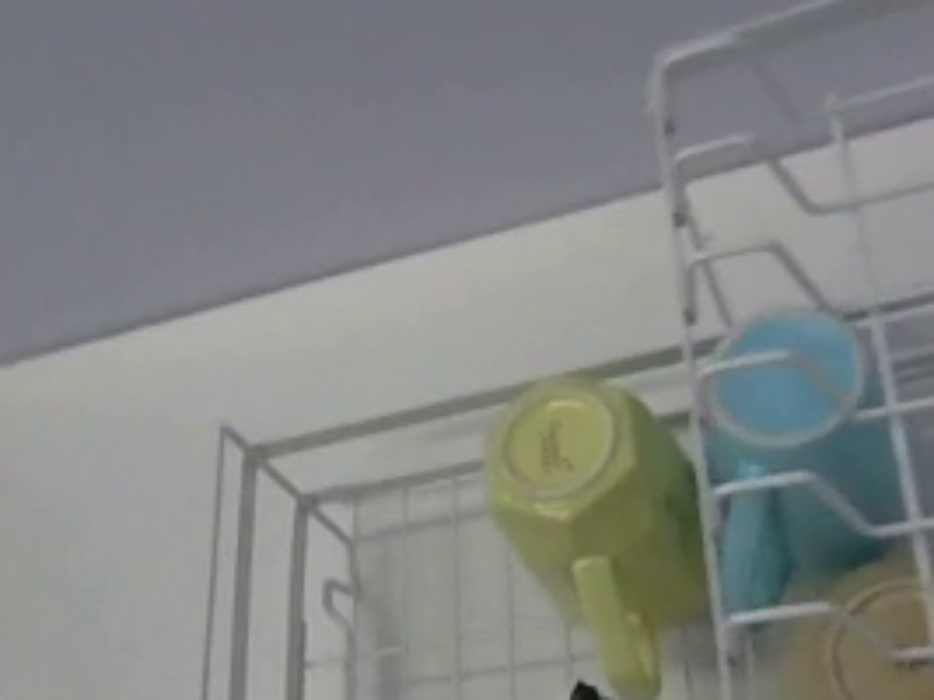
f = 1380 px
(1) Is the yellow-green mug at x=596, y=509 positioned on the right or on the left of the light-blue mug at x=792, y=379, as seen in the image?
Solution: left
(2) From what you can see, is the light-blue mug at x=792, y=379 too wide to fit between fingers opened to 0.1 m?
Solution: nope
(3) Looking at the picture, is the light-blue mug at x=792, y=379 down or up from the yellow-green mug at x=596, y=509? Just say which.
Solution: up
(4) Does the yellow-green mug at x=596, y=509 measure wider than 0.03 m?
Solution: yep
